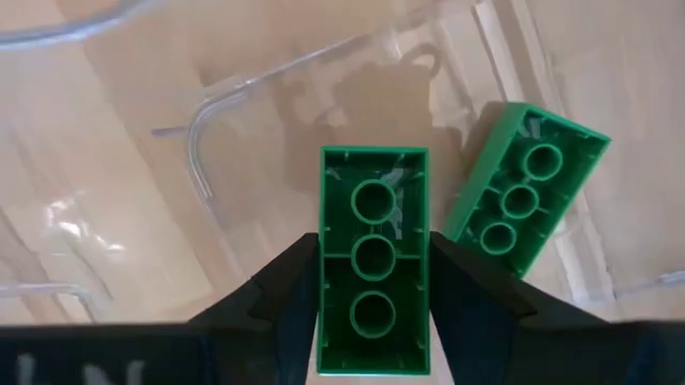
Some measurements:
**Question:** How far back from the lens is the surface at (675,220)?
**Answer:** 13.7 centimeters

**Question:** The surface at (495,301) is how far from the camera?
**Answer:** 6.6 centimeters

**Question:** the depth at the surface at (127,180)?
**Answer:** 17.0 centimeters

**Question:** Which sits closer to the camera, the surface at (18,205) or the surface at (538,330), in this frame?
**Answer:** the surface at (538,330)

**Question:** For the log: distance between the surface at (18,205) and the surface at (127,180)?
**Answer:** 7.1 centimeters

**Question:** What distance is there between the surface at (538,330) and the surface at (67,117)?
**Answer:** 20.7 centimeters

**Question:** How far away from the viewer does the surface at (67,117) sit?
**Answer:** 16.6 centimeters

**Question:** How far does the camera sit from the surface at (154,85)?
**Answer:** 15.6 centimeters

